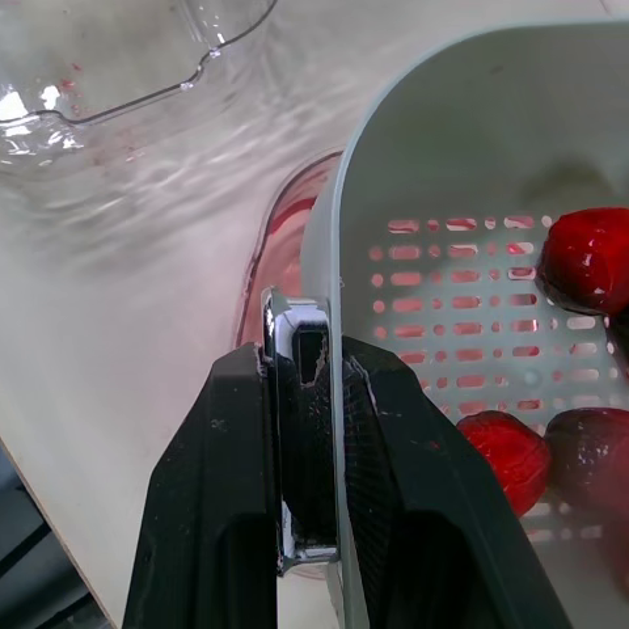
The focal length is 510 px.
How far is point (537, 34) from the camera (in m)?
0.092
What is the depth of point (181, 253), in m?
0.251
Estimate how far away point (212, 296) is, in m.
0.253
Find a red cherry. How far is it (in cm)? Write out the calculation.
Pixel: (599, 256)
Opposite edges: (598, 209), (598, 312)
Apparent span = 312 - 209 = 103 px
Real span ≈ 2.6 cm
Depth = focal length * real span / apparent span = 510 * 2.6 / 103 = 12.9 cm
